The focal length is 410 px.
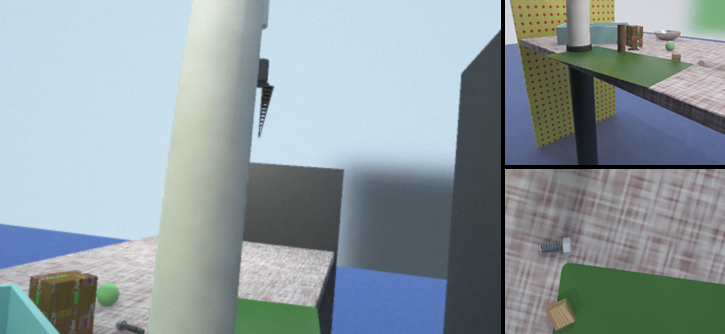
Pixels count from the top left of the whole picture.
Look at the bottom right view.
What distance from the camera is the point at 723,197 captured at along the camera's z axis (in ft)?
1.367

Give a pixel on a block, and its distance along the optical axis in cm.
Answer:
[561, 314], 39.9 cm

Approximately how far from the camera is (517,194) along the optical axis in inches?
15.74

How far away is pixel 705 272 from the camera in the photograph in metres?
0.426

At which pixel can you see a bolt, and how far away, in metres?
(558,247), 0.398 metres

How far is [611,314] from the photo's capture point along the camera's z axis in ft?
1.392

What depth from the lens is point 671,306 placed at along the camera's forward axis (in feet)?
1.404
